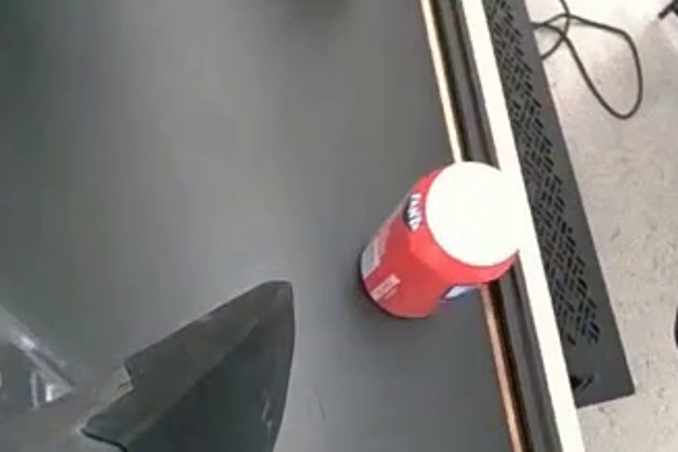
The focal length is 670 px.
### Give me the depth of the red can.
Roughly 32.9cm.

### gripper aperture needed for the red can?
6.0cm or so.

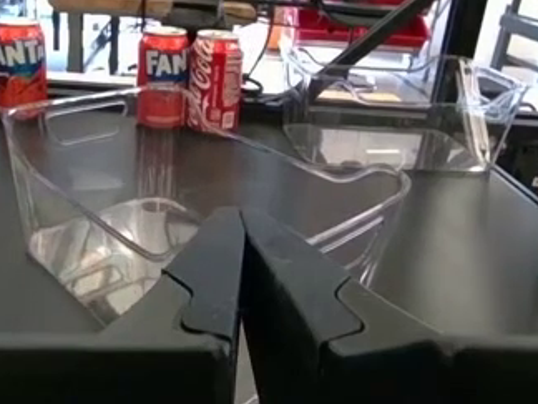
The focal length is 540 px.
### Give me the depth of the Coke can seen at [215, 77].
Roughly 66.4cm.

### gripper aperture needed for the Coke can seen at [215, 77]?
6.4cm or so.

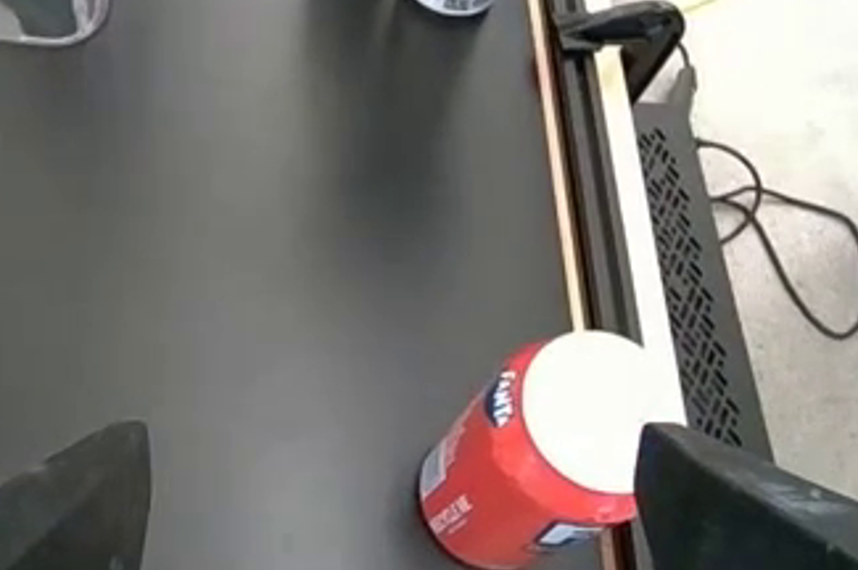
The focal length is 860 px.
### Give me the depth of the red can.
Roughly 27.5cm.

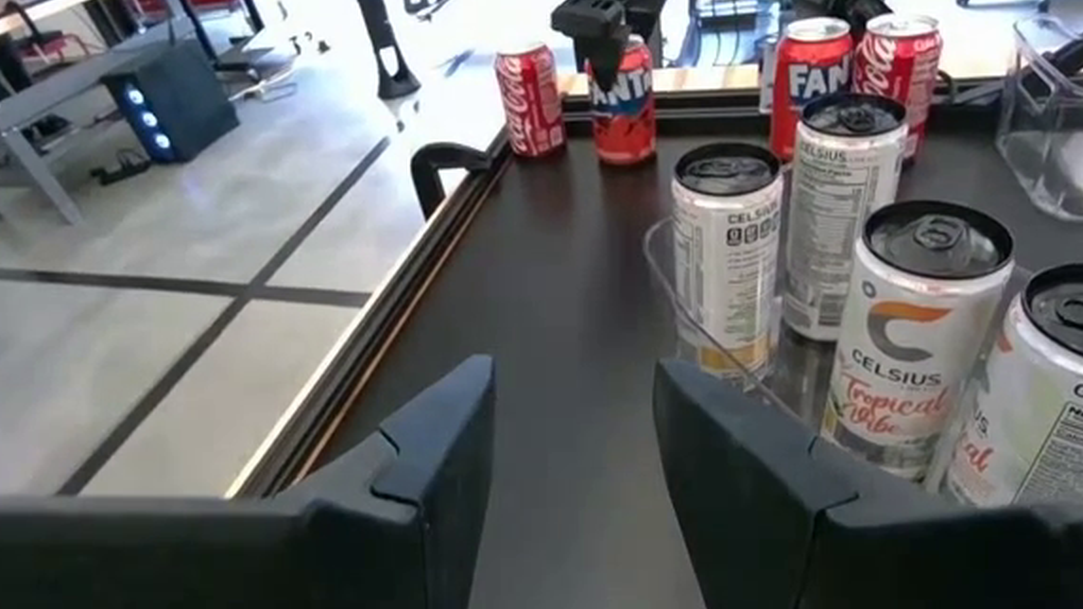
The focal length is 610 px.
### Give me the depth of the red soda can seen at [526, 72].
Roughly 65.2cm.

